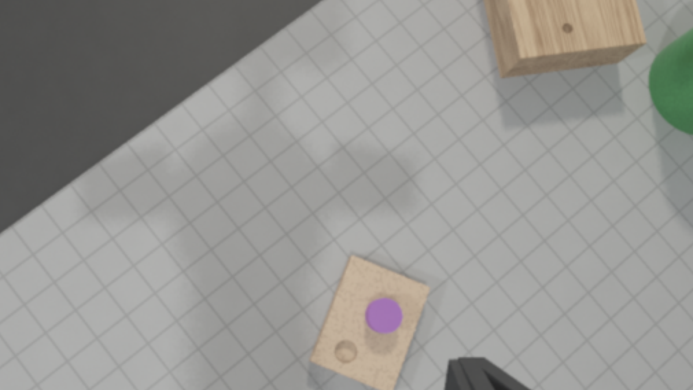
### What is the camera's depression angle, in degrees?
75°

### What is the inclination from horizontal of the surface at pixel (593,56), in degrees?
90°

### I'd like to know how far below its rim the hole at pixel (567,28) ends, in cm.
0.4 cm

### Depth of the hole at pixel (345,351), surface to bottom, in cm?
0.4 cm

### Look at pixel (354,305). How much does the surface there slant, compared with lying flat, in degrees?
0°

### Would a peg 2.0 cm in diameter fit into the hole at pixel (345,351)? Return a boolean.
False

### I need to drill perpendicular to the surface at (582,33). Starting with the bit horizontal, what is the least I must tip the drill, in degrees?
90°

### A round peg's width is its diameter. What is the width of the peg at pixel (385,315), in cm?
2.0 cm

